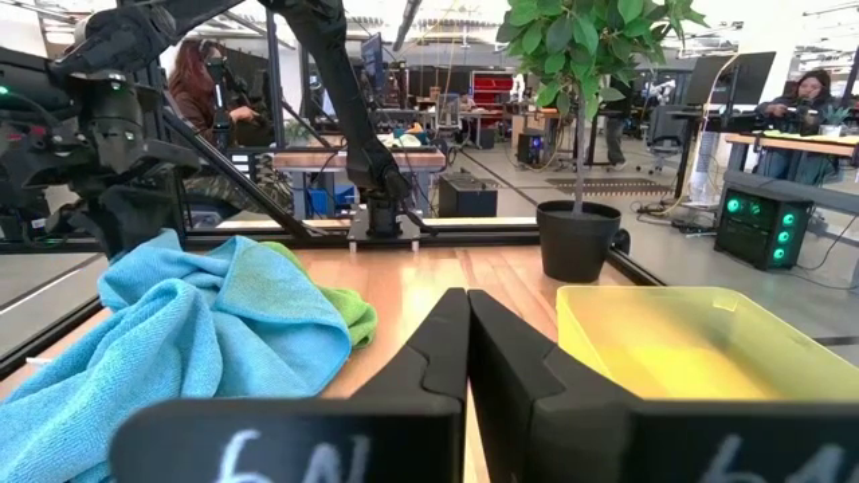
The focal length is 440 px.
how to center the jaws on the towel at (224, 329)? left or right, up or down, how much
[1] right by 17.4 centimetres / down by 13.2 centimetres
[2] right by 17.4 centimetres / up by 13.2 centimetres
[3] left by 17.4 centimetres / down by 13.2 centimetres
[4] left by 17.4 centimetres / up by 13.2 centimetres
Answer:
3
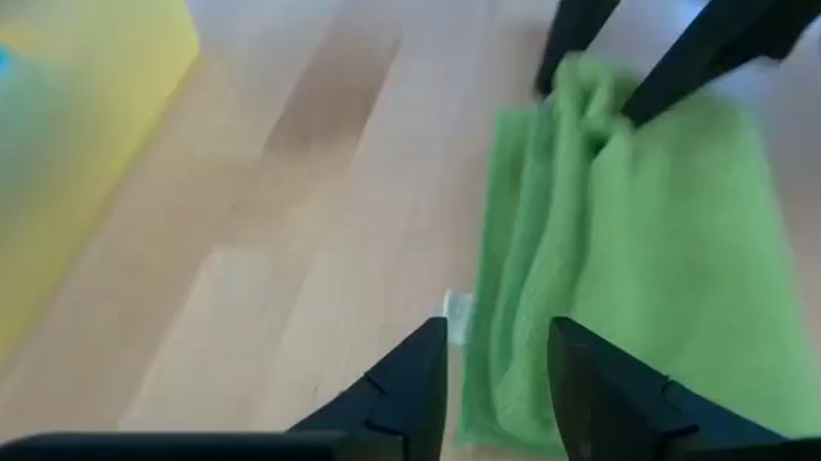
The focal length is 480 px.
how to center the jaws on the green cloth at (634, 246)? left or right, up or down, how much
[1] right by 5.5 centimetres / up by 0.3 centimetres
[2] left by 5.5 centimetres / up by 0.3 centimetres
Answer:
1
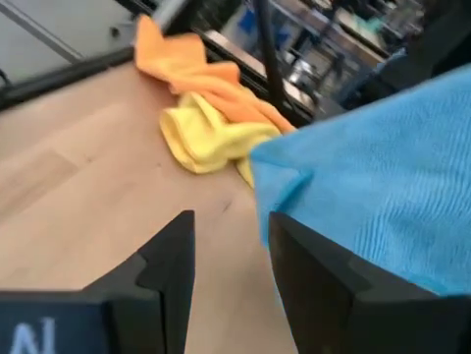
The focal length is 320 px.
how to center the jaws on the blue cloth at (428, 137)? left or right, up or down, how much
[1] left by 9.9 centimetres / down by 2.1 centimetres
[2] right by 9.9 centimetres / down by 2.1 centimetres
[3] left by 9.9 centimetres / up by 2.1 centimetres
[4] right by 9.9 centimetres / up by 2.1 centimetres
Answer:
4
